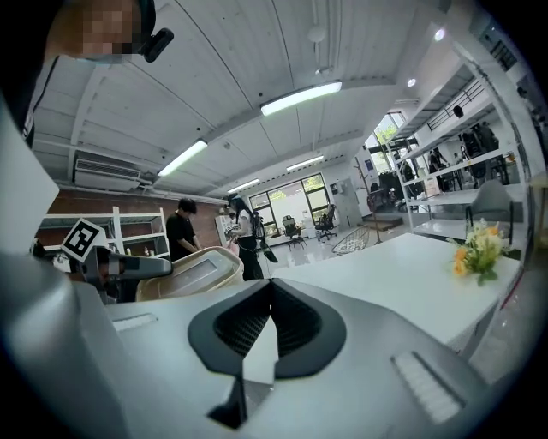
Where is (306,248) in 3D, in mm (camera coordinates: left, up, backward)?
(-1096, -977, -3889)

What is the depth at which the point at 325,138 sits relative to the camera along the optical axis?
126.41 inches

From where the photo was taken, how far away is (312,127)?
2.62 m

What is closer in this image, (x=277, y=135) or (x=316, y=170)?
(x=277, y=135)

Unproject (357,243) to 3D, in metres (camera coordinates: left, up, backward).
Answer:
(-1.065, -0.323, -1.404)

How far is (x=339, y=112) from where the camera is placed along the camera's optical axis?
2.20 metres

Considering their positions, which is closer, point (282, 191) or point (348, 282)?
point (348, 282)

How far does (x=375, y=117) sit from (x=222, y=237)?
622.6 cm

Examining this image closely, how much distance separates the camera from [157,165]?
7.193 feet

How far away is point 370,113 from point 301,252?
4165mm

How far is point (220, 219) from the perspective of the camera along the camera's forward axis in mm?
4764

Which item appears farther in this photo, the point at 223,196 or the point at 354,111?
the point at 223,196

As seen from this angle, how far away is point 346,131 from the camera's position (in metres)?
2.98

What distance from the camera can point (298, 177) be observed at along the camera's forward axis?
15.611 ft

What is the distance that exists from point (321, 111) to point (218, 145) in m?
2.26

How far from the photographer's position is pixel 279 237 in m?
4.89

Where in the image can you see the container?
(183, 273)

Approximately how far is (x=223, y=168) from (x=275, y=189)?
2159mm
